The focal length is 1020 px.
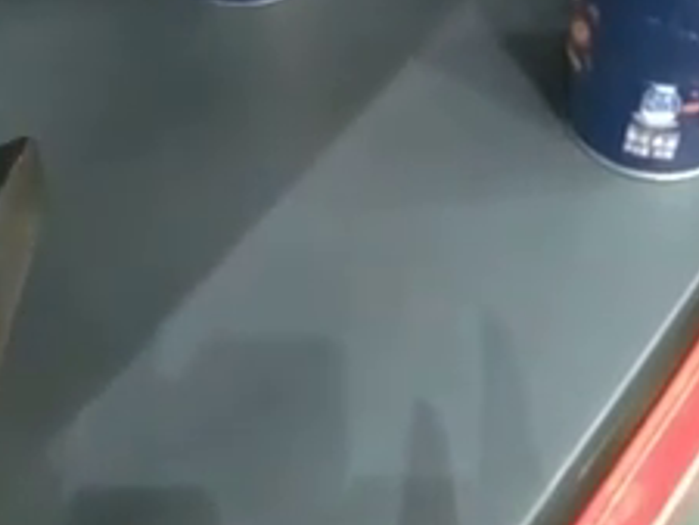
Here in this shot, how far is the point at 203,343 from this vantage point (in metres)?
0.324

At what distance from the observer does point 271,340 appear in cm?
32.4

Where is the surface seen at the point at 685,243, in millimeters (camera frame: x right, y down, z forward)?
(110, -6, 336)

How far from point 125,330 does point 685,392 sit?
176 millimetres

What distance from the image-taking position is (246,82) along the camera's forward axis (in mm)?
372

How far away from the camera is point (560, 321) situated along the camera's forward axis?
32.4cm

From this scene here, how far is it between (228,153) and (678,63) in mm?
153

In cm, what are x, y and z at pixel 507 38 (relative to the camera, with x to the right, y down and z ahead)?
(5.9, -8.4, 38.3)

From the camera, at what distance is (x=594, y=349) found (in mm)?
318

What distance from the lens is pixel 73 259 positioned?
13.40 inches

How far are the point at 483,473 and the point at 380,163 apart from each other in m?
0.114

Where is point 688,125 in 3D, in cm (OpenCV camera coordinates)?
(10.6, -4.3, 31.9)

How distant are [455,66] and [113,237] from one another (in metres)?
0.138

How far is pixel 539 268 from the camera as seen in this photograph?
1.092ft

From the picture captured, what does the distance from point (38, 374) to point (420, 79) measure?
16.8 centimetres

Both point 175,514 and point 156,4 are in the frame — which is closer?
point 175,514

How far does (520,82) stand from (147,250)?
147 mm

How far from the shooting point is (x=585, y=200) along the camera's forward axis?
346 mm

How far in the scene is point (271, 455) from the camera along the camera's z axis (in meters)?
0.306
